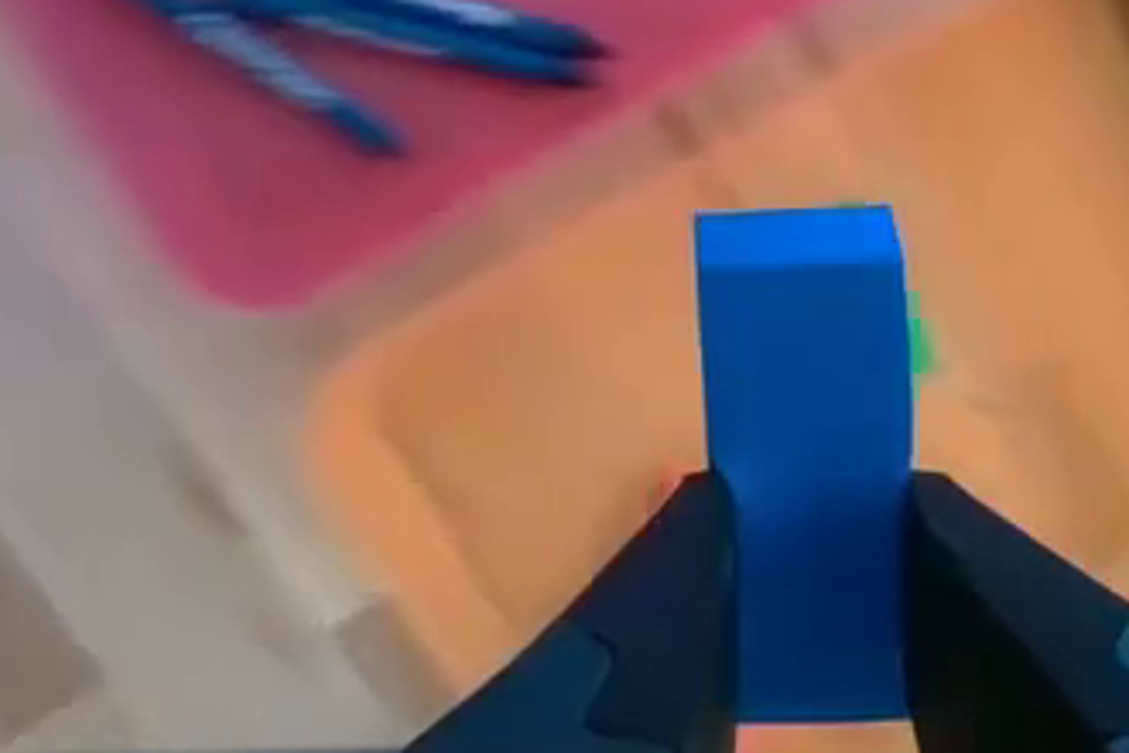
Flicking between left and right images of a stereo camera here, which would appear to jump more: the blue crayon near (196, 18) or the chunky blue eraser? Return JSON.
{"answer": "the chunky blue eraser"}
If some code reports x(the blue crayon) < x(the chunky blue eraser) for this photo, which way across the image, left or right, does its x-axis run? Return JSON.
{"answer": "right"}
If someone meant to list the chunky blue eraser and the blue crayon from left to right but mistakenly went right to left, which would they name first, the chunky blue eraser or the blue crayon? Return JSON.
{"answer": "the chunky blue eraser"}
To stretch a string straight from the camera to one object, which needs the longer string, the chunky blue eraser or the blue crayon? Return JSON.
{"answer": "the blue crayon"}
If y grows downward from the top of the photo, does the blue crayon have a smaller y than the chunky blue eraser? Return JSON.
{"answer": "yes"}
